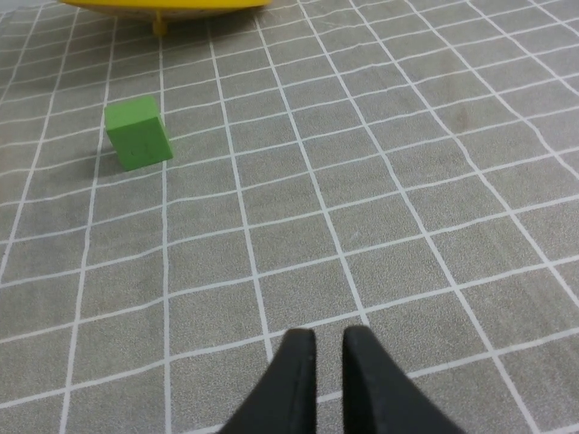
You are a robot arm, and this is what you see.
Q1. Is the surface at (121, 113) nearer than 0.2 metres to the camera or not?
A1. No

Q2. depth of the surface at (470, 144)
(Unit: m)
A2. Somewhere near 0.358 metres.

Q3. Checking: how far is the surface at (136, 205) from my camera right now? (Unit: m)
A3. Roughly 0.363 metres from the viewpoint.

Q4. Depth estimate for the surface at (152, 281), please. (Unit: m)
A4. 0.309 metres or so.

